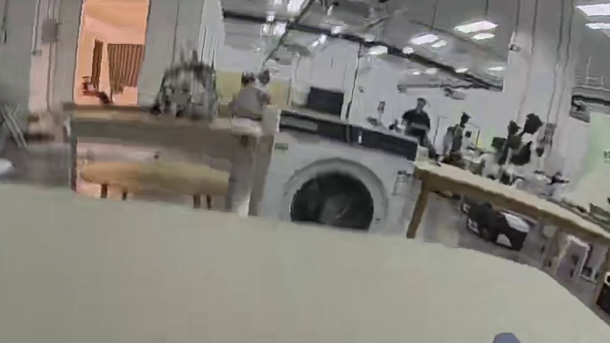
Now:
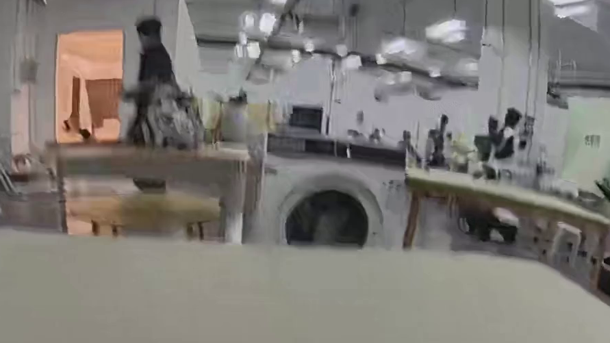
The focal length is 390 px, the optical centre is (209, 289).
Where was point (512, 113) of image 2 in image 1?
[533, 119]
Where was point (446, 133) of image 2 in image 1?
[464, 132]
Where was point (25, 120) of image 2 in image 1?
[44, 81]
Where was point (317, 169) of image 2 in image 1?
[328, 151]
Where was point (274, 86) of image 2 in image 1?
[297, 67]
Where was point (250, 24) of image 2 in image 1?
[278, 3]
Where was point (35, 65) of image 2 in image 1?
[58, 26]
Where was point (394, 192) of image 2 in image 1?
[403, 183]
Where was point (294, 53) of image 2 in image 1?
[321, 36]
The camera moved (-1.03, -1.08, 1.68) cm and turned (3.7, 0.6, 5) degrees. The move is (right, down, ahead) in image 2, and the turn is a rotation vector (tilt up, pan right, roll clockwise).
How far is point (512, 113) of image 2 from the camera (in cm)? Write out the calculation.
In image 1: (533, 119)
Lens distortion: too large to triangulate
Depth by eye ≈ 318.4 cm
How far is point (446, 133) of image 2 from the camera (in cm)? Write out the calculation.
In image 1: (464, 132)
Lens distortion: too large to triangulate
Depth by eye ≈ 556.7 cm
